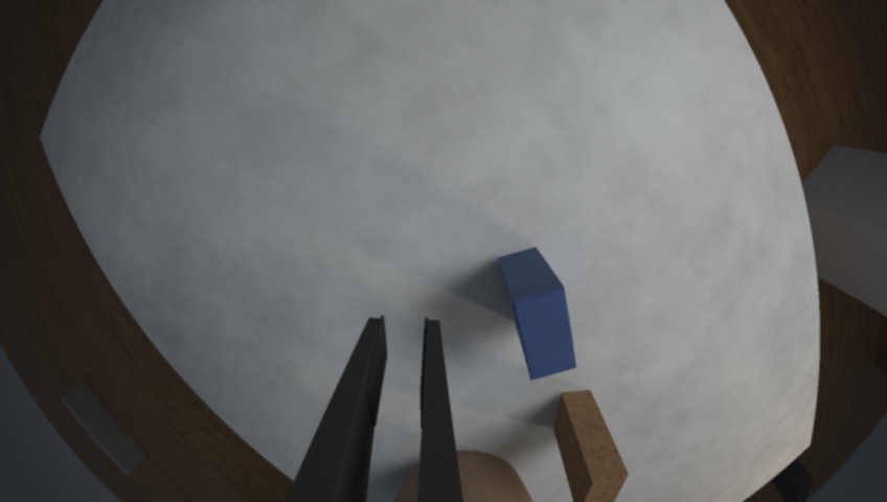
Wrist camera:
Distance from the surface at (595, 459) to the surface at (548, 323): 0.129 m
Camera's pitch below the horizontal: 73 deg
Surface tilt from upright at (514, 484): 14 deg
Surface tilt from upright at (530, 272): 0 deg
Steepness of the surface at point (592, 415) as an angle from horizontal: 90 deg
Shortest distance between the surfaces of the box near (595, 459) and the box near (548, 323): 0.088 m
